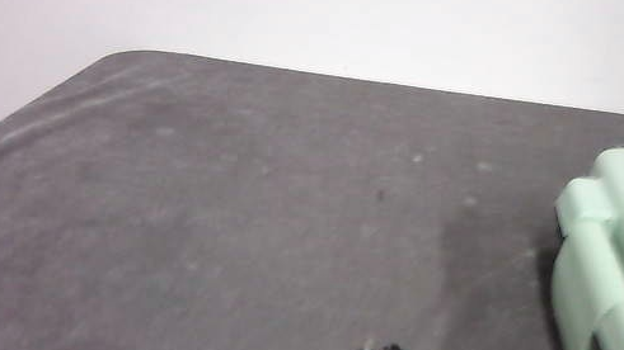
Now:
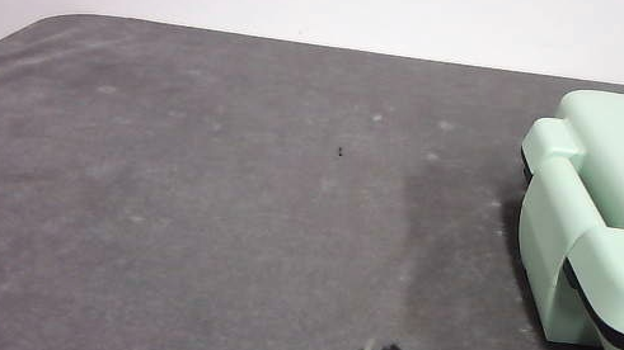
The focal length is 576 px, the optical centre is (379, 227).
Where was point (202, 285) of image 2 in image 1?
[250, 336]
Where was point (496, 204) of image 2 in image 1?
[532, 254]
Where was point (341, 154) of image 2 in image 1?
[381, 198]
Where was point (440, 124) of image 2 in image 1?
[479, 166]
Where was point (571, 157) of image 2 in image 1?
[603, 223]
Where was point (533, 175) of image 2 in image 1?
[565, 237]
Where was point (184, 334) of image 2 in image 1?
out of view
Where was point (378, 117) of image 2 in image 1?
[418, 158]
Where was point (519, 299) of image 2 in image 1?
out of view
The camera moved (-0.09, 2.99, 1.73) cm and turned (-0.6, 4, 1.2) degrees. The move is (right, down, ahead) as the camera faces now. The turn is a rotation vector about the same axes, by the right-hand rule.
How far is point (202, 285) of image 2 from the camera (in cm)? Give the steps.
Match in image 1: (250, 336)
Lens distortion: small
Corrected for the turn = (250, 336) rotated by (0.6, -4, -1.2) degrees = (210, 335)
Disparity in y = 335 - 285 = 50 px
Pixels from centre = 335 - 227 = 108 px
Depth = (focal length · move down - pixels from centre · move ahead) / disparity = (576 · 2.99 - 108 · 1.73) / 50 = (1722.24 - 186.84) / 50 = 1535.4 / 50 = 30.7 cm
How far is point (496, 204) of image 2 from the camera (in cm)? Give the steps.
Match in image 1: (532, 254)
Lens distortion: small
Corrected for the turn = (532, 254) rotated by (0.6, -4, -1.2) degrees = (490, 245)
Disparity in y = 245 - 204 = 41 px
Pixels from centre = 245 - 227 = 18 px
Depth = (focal length · move down - pixels from centre · move ahead) / disparity = (576 · 2.99 - 18 · 1.73) / 41 = (1722.24 - 31.14) / 41 = 1691.1 / 41 = 41.2 cm
